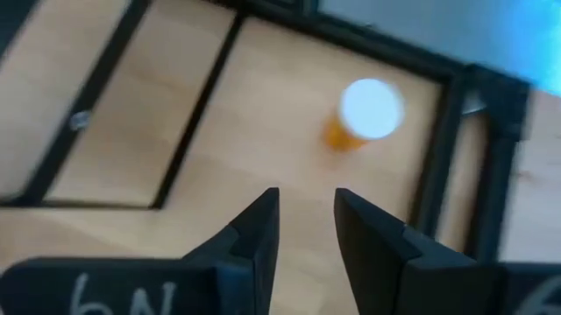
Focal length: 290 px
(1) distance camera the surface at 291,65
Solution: 0.279 meters
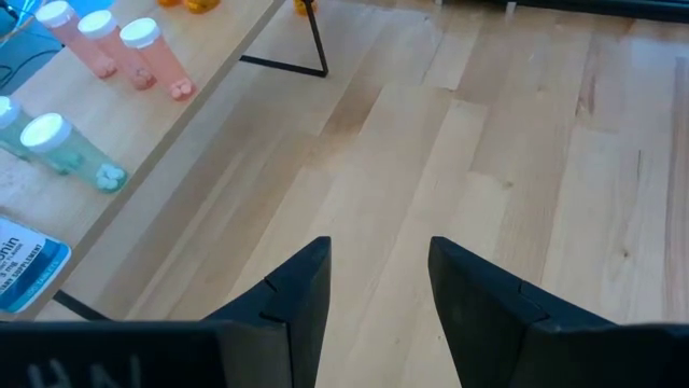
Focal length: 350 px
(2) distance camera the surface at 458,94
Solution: 0.450 meters
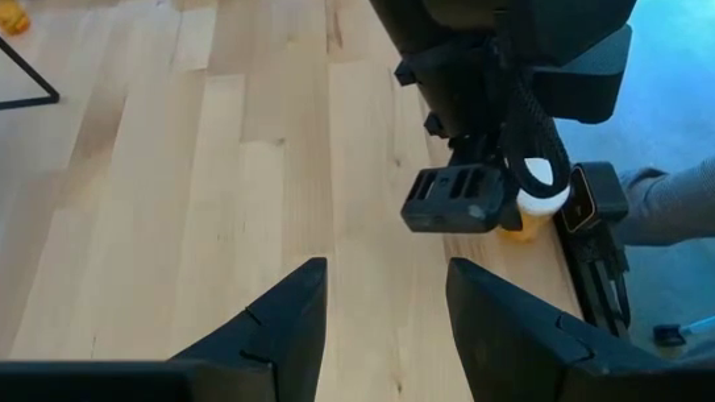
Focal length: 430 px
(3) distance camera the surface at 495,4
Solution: 0.160 meters
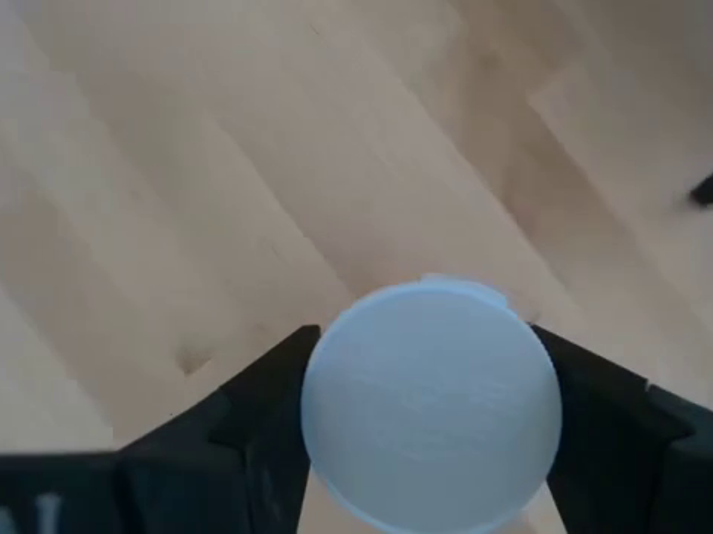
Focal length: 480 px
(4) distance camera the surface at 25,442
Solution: 0.255 meters
